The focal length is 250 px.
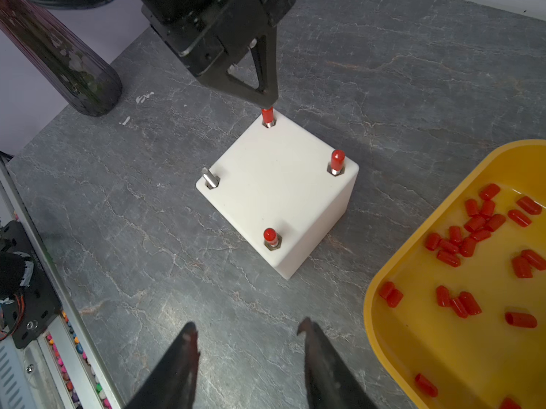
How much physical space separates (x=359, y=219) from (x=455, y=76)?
0.770ft

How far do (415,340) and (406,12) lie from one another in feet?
1.458

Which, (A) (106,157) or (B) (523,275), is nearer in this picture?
(B) (523,275)

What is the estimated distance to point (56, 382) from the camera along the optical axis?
0.963 feet

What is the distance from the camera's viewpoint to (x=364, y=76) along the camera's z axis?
381 mm

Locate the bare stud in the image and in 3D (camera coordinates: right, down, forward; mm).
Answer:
(210,178), at (-58, -23, 220)

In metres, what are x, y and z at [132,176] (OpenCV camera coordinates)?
(-0.231, -0.044, 0.383)

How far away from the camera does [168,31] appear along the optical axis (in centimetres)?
11.5

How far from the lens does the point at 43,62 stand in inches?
13.60

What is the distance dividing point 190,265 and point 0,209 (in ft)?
1.312

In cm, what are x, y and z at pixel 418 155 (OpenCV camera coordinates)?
(18.0, -5.8, 32.8)

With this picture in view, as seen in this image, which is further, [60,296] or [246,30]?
[60,296]

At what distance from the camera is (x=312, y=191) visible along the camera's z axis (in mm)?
213

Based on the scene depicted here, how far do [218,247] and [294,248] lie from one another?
146 millimetres

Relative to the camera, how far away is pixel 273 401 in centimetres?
25.9

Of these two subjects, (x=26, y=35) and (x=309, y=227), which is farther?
(x=26, y=35)

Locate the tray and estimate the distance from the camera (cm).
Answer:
(368,300), 22.1 cm

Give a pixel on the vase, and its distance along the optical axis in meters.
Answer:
(59, 57), 0.350 meters

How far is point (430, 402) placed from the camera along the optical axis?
24.2 centimetres

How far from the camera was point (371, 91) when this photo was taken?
0.370 m
